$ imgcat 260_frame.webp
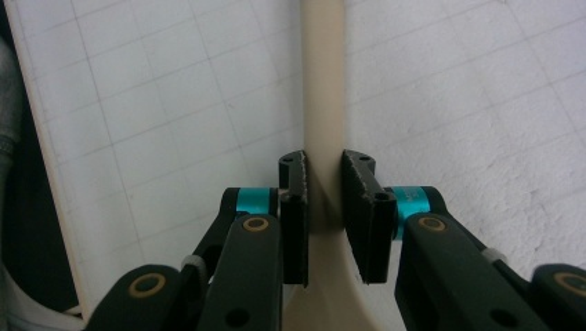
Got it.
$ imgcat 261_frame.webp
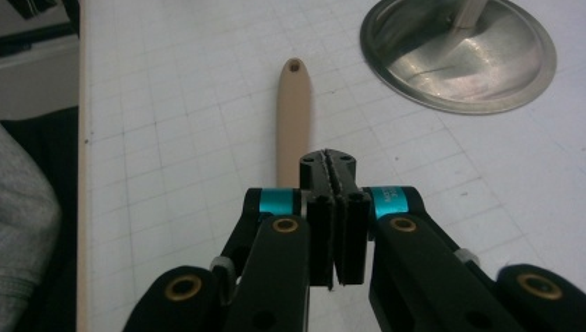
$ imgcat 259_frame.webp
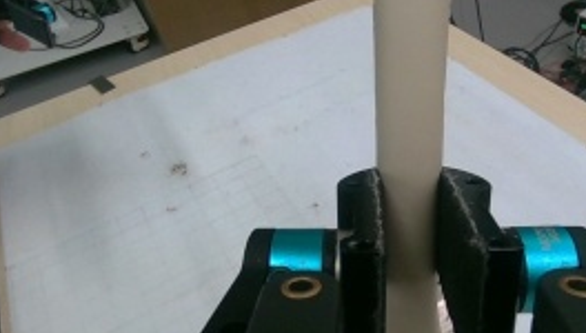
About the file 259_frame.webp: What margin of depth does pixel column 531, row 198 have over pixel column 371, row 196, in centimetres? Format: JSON {"answer_cm": 29.3}
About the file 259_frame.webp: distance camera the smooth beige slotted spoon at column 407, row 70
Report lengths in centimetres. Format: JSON {"answer_cm": 9.2}
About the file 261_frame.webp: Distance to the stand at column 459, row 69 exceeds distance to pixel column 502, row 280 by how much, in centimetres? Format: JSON {"answer_cm": 16.7}
